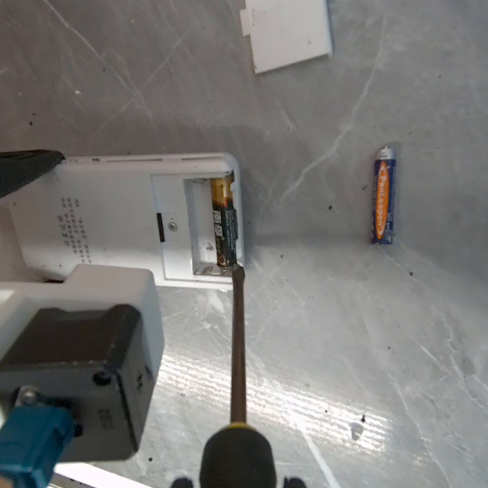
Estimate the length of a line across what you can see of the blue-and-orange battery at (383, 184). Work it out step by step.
Physical size ≈ 4.4 cm
Edge pixels: (382, 244), (385, 147)
Apparent size = √((385 - 382)² + (244 - 147)²) = 97 px
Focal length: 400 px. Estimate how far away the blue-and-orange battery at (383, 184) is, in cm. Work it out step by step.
Depth = focal length · physical size / apparent size = 400 · 4.4 / 97 = 18.1 cm
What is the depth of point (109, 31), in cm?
21.6
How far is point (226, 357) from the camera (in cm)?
22.1
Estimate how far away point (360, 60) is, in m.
0.195
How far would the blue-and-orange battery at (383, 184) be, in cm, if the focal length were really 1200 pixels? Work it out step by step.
Depth = focal length · physical size / apparent size = 1200 · 4.4 / 97 = 54.4 cm
